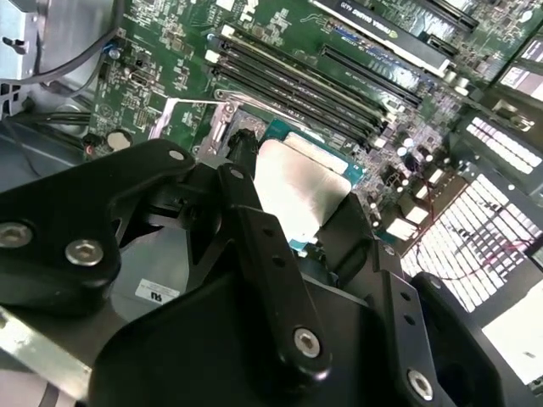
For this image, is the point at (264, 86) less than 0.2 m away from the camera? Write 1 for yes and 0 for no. 0
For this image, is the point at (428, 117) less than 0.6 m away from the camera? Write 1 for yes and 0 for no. 1
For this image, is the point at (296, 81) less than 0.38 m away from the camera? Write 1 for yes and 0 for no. 1
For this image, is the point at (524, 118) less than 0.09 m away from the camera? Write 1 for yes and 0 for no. 0
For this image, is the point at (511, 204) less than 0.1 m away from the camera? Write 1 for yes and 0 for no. 0
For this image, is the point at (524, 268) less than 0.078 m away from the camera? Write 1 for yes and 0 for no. 0
